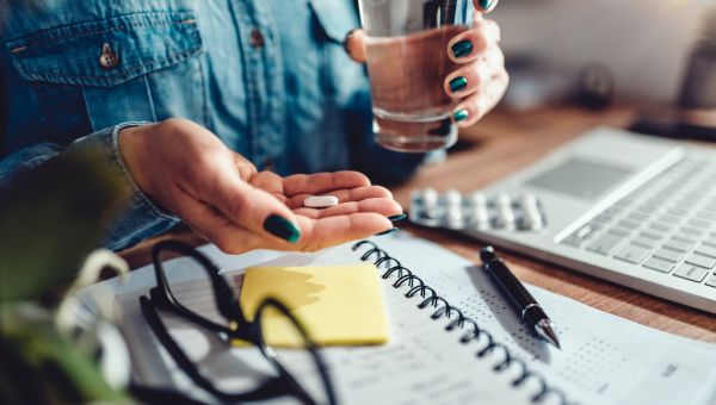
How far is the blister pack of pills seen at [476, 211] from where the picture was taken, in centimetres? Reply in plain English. Along the camera's viewing axis, the blister pack of pills seen at [476, 211] is 52.9 cm out.
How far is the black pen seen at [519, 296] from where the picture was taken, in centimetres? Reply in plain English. Along the camera's viewing axis, the black pen seen at [519, 296] is 42.0 cm out.
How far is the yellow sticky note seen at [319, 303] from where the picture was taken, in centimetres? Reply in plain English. Along the camera's viewing axis, the yellow sticky note seen at [319, 303] is 39.6 cm out.
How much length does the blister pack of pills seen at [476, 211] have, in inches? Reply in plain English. The actual length of the blister pack of pills seen at [476, 211] is close to 3.6 in.
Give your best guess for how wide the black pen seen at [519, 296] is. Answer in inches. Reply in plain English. A gripper closing on the black pen seen at [519, 296] needs an opening of about 0.4 in.
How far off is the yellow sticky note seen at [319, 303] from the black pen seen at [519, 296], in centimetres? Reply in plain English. As the crow flies, the black pen seen at [519, 296] to the yellow sticky note seen at [319, 303] is 10.9 cm.
